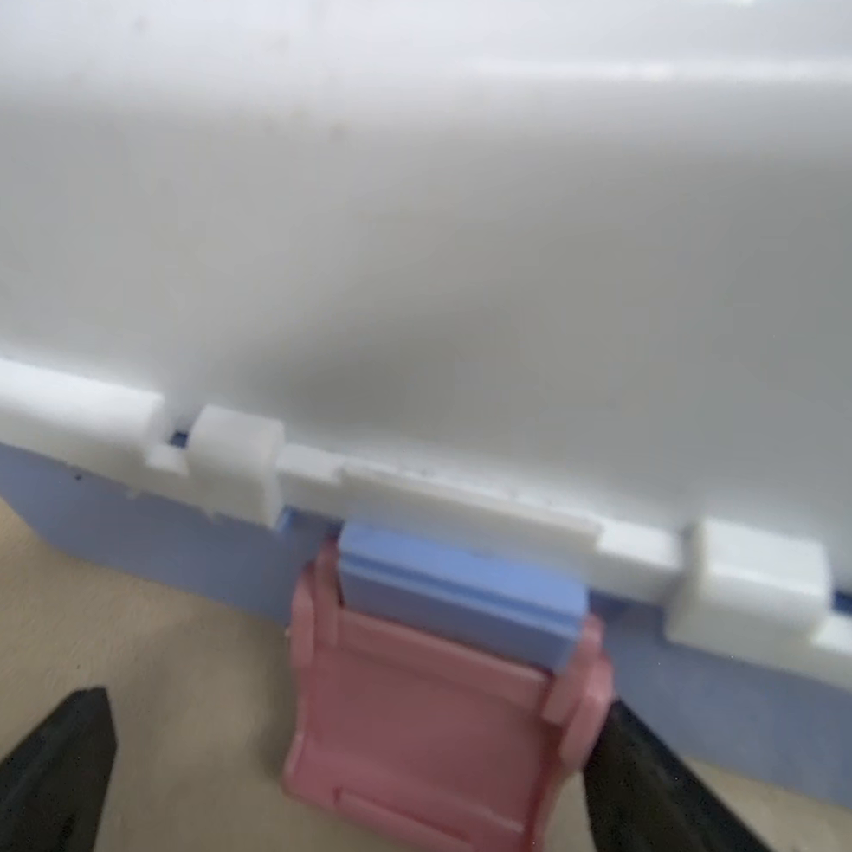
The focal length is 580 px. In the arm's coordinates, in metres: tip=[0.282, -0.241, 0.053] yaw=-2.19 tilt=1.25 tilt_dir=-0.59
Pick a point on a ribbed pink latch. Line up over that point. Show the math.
Ribbed pink latch: pixel (431, 745)
Spot straight below the gripper: (343, 761)
Gap right in the image ≈ 0.016 m
Gap up in the image ≈ 0.000 m
Image right, in the arm's axes = (cos(yaw), sin(yaw)) = (cos(-2.19), sin(-2.19)) = (-0.580, -0.814)
Image up, in the arm's axes = (-sin(yaw), cos(yaw)) = (0.814, -0.580)
Move = gap right × image right + gap up × image up = 0.016 × (-0.580, -0.814) + 0.000 × (0.814, -0.580) = (-0.009, -0.013) m
New position = tip + move = (0.282, -0.241) + (-0.009, -0.013) = (0.273, -0.254) m
Length of the move = √((-0.009)² + (-0.013)²) = 0.016 m
Lined up to begin with (within 0.02 m)? 0.016 < 0.02, so yes
